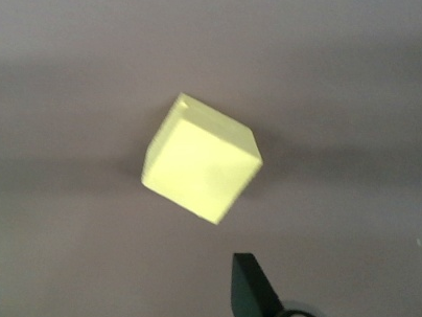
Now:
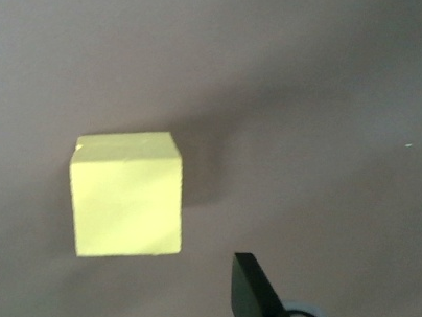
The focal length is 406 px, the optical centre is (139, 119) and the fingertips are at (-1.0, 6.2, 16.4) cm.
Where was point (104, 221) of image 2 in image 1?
[177, 171]
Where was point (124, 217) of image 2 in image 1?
[193, 177]
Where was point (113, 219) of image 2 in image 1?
[185, 174]
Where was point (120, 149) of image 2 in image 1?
[216, 125]
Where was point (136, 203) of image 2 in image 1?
[209, 173]
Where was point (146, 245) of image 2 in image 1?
[196, 205]
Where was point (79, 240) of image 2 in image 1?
[151, 174]
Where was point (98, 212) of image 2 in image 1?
[176, 163]
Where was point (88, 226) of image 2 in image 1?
[162, 168]
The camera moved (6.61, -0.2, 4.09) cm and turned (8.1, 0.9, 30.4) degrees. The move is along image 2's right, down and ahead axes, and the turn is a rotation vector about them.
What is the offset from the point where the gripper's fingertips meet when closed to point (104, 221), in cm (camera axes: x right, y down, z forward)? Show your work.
In image 1: (177, 171)
Lens distortion: small
With the camera's turn undone = (177, 171) rotated by (-8.1, -0.9, -30.4) degrees = (208, 202)
Disparity in x = 208 - 104 = 104 px
Pixels from centre = 208 - 139 = 69 px
Depth = (focal length × move right - pixels from centre × move ahead) / disparity = (406 × 6.61 - 69 × 4.09) / 104 = (2683.66 - 282.21) / 104 = 2401.45 / 104 = 23.1 cm
Right of the camera = (x - centre x) × depth / focal length = (104 - 139) × 23.1 / 406 = -2.0 cm
Down from the camera = (y - centre y) × depth / focal length = (221 - 119) × 23.1 / 406 = 5.8 cm
From the fingertips = (right, down, depth) - fingertips = (-2.0, 5.8, 23.1) - (-1.0, 6.2, 16.4) = (-1.0, -0.4, 6.7) cm
Is that point where the fingertips would close? no
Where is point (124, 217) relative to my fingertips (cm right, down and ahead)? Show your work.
In image 1: (193, 177)
Lens distortion: small
With the camera's turn undone = (193, 177) rotated by (-8.1, -0.9, -30.4) degrees = (226, 199)
Disparity in x = 226 - 124 = 102 px
Pixels from centre = 226 - 139 = 87 px
Depth = (focal length × move right - pixels from centre × move ahead) / disparity = (406 × 6.61 - 87 × 4.09) / 102 = (2683.66 - 355.83) / 102 = 2327.83 / 102 = 22.8 cm
Right of the camera = (x - centre x) × depth / focal length = (124 - 139) × 22.8 / 406 = -0.8 cm
Down from the camera = (y - centre y) × depth / focal length = (217 - 119) × 22.8 / 406 = 5.5 cm
From the fingertips = (right, down, depth) - fingertips = (-0.8, 5.5, 22.8) - (-1.0, 6.2, 16.4) = (0.2, -0.7, 6.4) cm
Is that point where the fingertips would close? no
